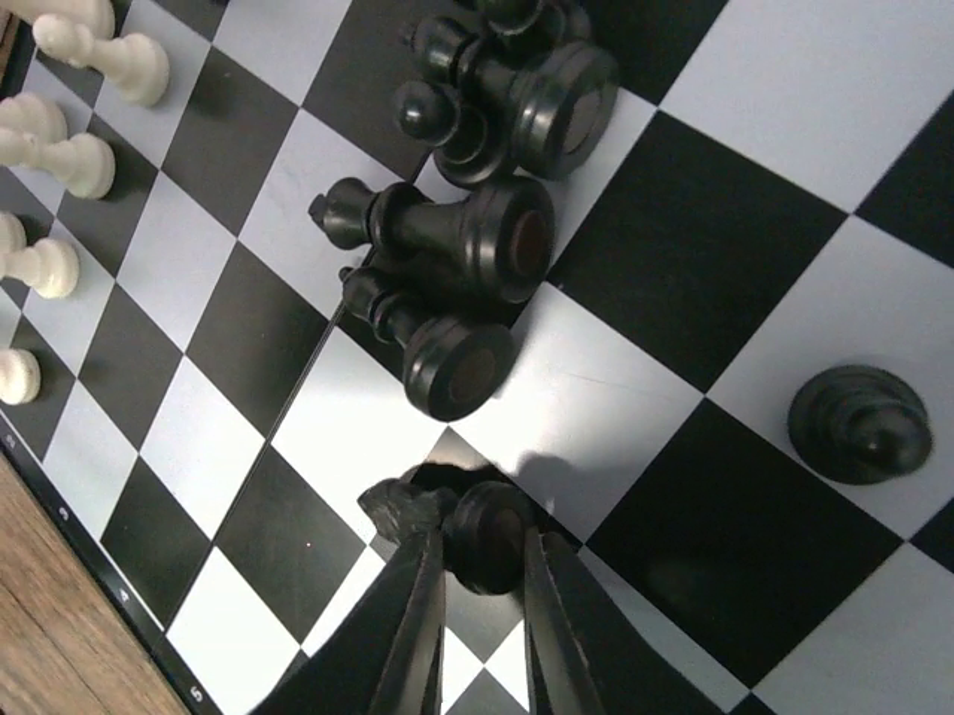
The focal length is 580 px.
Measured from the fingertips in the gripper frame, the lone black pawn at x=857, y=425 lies 4 centimeters right, 4 centimeters up and 2 centimeters back.
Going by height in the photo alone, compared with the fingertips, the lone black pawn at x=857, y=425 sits higher.
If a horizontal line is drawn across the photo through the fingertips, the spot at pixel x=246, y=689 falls below it.
